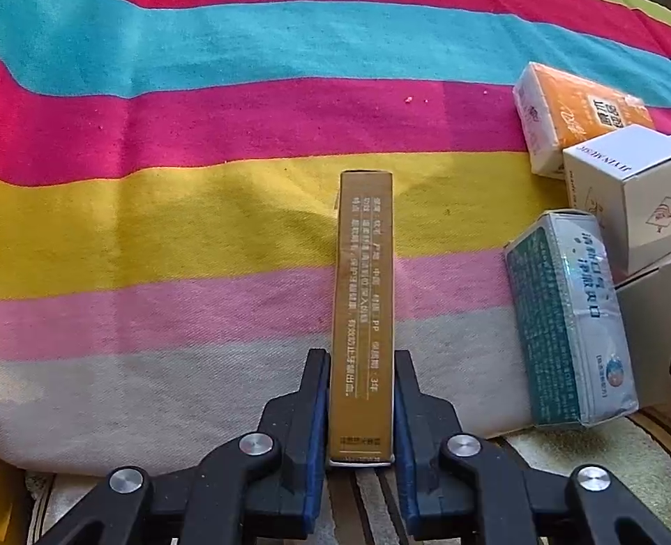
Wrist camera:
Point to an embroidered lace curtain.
Embroidered lace curtain not visible

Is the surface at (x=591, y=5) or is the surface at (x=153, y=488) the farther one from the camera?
The surface at (x=591, y=5)

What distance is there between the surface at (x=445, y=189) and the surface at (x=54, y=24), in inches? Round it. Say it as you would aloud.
Seven inches

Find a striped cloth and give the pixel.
(x=224, y=60)

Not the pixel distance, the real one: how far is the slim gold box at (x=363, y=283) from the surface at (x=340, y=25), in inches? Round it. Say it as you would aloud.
Six inches

